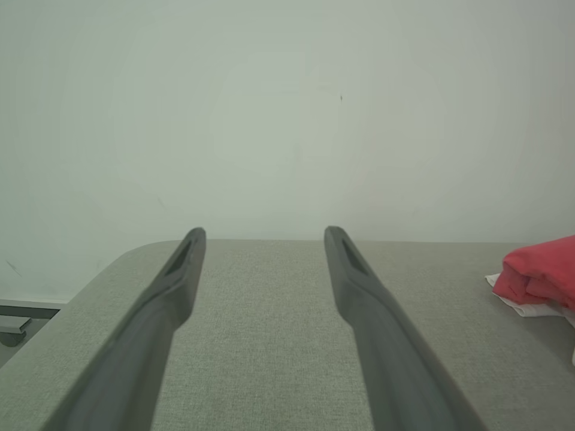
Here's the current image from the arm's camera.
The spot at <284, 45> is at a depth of 57.6 centimetres.
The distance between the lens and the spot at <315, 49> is 57.9 centimetres.
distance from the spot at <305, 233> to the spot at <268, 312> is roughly 37.5 centimetres
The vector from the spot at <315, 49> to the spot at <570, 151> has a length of 58.6 centimetres.
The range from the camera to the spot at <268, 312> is 33.3 centimetres.
